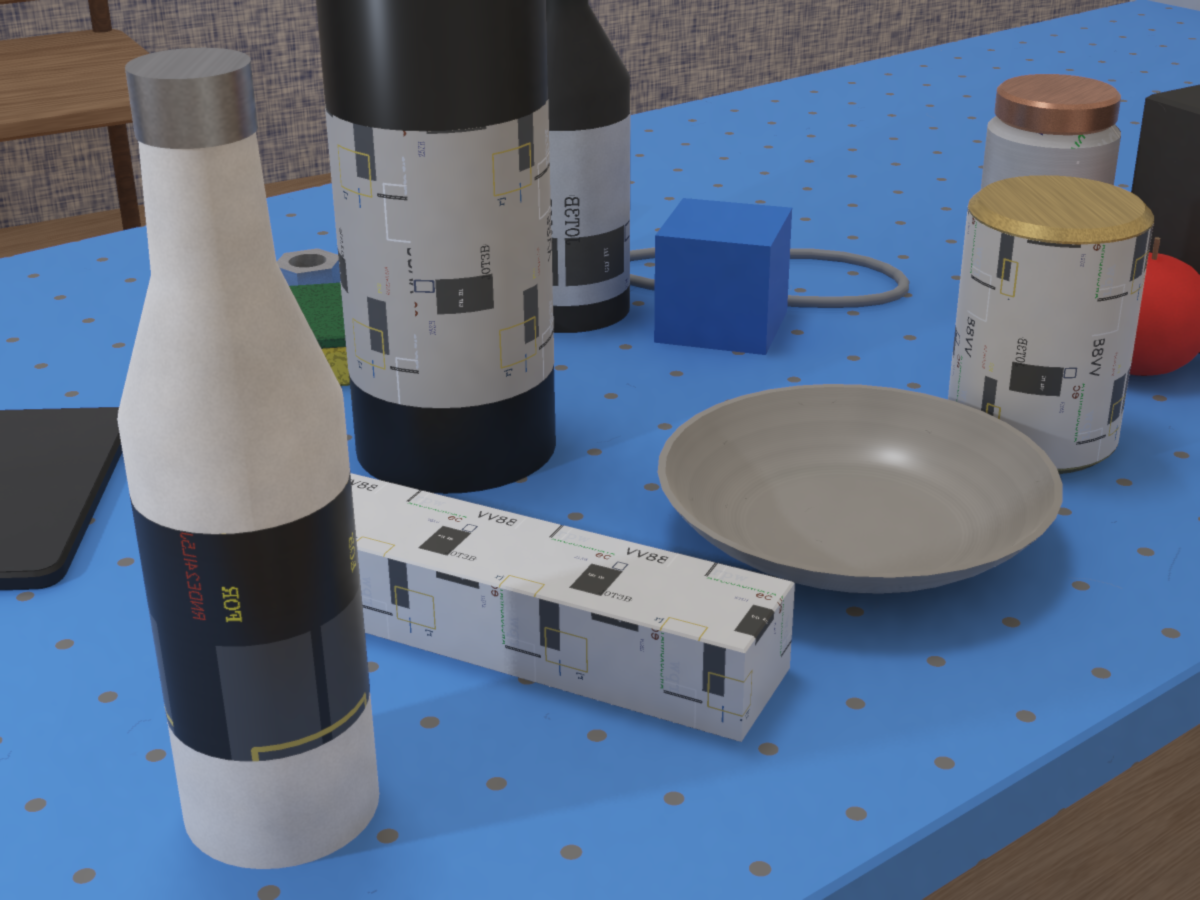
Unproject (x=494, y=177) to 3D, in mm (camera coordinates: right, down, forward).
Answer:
(-40, -104, 619)

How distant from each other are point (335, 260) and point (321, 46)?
0.257 m

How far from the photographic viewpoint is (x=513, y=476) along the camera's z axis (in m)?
0.682

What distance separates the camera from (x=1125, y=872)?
1.466m

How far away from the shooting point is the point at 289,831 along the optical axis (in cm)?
47.2

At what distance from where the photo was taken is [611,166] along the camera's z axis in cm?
79.0

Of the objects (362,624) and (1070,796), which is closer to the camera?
(362,624)

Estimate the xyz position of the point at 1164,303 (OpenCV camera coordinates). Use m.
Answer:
(0.257, -0.067, 0.736)

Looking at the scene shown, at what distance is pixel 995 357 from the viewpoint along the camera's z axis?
66.8cm

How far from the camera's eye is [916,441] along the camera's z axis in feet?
2.239

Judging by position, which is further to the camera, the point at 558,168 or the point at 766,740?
the point at 558,168

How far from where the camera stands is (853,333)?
2.684 feet

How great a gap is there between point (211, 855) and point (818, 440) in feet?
1.049

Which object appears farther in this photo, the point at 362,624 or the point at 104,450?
the point at 104,450

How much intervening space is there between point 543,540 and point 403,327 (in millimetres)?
122

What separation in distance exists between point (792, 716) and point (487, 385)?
19.7cm

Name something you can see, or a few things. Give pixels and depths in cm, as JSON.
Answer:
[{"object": "bowl", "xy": [859, 486], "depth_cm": 67.0}, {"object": "block", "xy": [722, 275], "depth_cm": 78.3}]

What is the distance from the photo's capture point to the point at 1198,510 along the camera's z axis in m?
0.659
